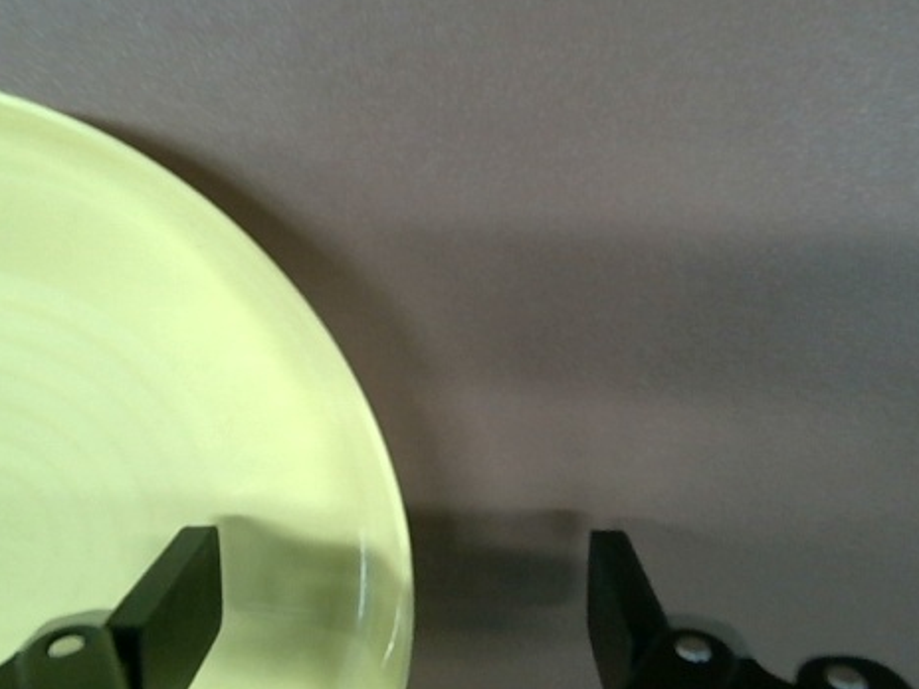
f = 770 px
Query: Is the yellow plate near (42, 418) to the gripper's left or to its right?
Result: For alignment with the yellow plate near (42, 418), the direction of travel is left.
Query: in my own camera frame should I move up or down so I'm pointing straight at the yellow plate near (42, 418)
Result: From the wrist cam's viewpoint, getting the tool on the yellow plate near (42, 418) means going up.
